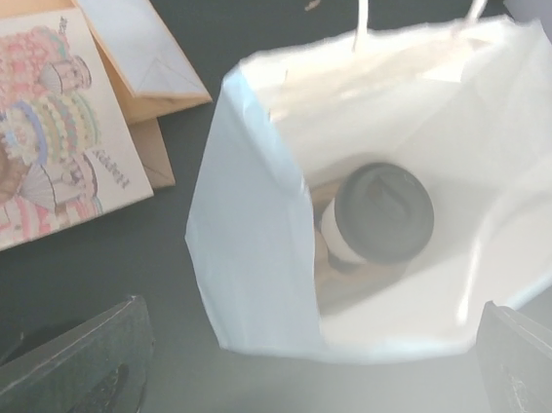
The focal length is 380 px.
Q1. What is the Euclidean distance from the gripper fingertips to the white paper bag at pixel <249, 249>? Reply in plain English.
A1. Distance from the fingertips to the white paper bag at pixel <249, 249>: 10.7 centimeters.

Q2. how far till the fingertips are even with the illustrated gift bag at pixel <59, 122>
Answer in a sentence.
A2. Ignoring sideways offset, the illustrated gift bag at pixel <59, 122> is ahead of the fingertips along the approach axis by 27.0 centimeters.

